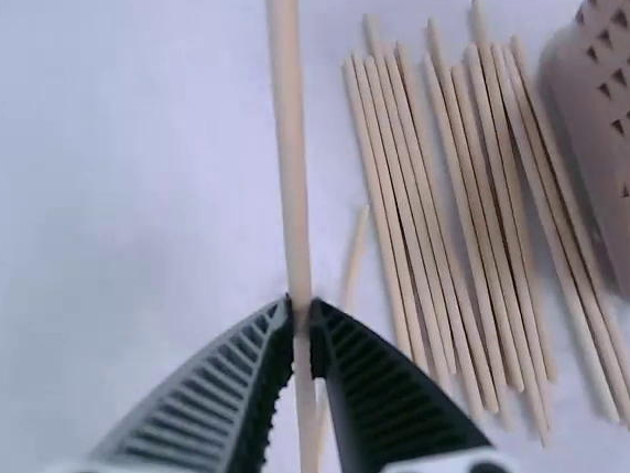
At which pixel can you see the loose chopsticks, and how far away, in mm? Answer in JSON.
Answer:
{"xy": [469, 214], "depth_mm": 249}

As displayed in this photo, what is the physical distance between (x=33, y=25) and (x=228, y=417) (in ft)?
1.078

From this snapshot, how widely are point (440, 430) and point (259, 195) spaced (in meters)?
0.207

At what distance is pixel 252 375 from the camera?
0.101m

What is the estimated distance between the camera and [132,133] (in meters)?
0.299

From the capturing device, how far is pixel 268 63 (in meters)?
0.281

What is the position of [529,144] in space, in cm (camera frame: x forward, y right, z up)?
(24.2, 10.6, 4.5)

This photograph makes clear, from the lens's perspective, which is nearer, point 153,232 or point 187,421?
point 187,421

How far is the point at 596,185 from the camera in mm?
225

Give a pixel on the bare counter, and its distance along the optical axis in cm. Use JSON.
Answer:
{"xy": [108, 182], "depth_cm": 30.1}

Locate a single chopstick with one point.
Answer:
[286, 126]

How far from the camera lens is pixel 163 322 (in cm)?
28.8

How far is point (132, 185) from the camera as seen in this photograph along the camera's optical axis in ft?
0.975

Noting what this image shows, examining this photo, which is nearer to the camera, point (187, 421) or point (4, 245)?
point (187, 421)

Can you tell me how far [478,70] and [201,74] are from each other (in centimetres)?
15.5

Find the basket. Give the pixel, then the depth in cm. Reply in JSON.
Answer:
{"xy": [629, 147], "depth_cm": 18.5}

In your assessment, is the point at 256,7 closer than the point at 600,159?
No

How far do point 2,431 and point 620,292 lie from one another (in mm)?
355

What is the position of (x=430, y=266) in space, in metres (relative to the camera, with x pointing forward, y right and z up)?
(0.251, 0.058, -0.015)

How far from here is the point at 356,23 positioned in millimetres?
269

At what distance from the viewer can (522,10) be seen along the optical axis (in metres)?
0.248
